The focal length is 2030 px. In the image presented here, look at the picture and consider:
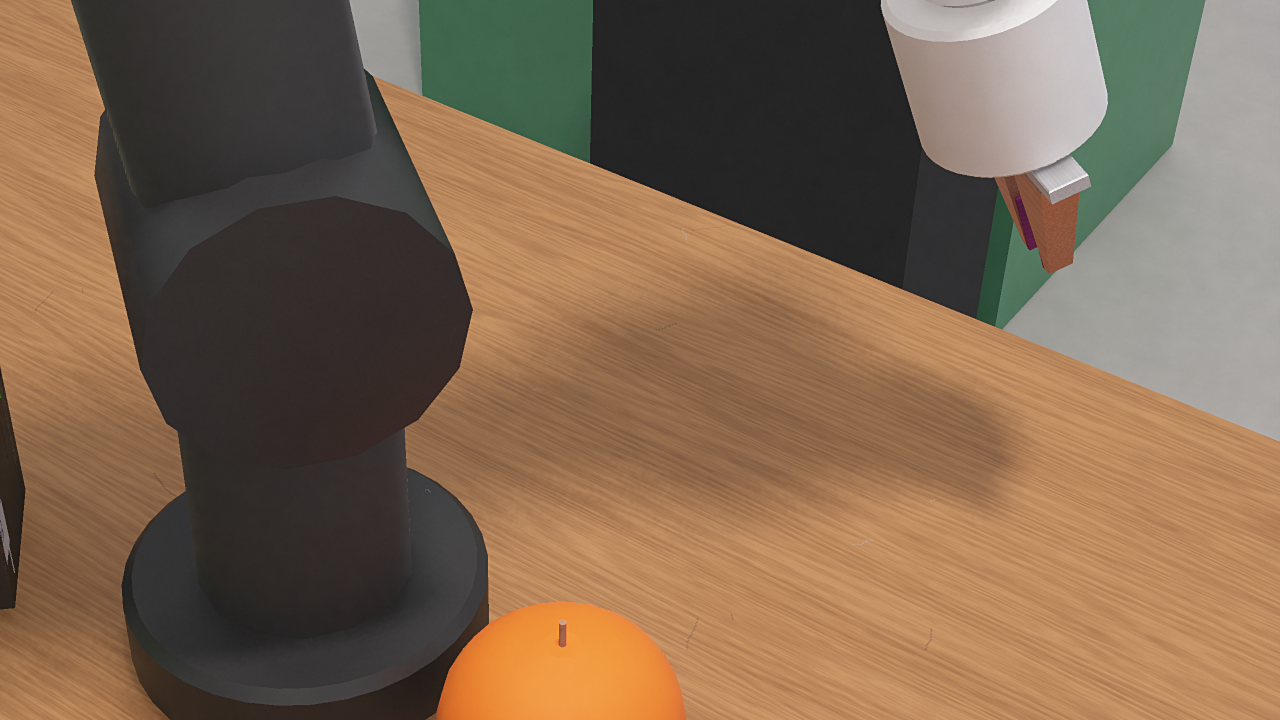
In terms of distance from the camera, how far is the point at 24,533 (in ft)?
2.621

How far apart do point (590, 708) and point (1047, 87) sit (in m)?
0.257

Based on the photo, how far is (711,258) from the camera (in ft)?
3.157

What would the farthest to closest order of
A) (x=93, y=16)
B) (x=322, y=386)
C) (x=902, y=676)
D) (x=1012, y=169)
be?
(x=902, y=676), (x=1012, y=169), (x=322, y=386), (x=93, y=16)

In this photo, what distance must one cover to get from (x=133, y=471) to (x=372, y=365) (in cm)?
24.2

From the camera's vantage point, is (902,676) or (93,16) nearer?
(93,16)

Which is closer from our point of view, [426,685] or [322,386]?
[322,386]

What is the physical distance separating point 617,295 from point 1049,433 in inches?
8.14

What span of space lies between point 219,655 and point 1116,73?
1.979 metres

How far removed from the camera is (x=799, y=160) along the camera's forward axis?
2162 millimetres

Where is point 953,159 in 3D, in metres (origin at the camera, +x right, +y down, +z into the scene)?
(0.110, -0.070, 0.711)

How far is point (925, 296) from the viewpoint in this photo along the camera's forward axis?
2.242 metres

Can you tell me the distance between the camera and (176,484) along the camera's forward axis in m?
0.824

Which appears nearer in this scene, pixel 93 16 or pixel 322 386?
pixel 93 16

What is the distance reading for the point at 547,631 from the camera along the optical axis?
0.661m

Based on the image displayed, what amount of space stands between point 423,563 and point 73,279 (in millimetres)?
285

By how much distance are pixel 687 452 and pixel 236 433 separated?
0.878 ft

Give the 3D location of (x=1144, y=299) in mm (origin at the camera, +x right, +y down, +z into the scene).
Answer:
(635, -76, 2554)

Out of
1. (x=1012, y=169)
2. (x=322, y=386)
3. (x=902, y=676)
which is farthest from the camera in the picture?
(x=902, y=676)

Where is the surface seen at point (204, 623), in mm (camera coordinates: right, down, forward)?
(-153, 93, 715)

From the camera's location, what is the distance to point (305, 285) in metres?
0.601

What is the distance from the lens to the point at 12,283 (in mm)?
928

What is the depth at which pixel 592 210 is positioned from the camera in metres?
0.991
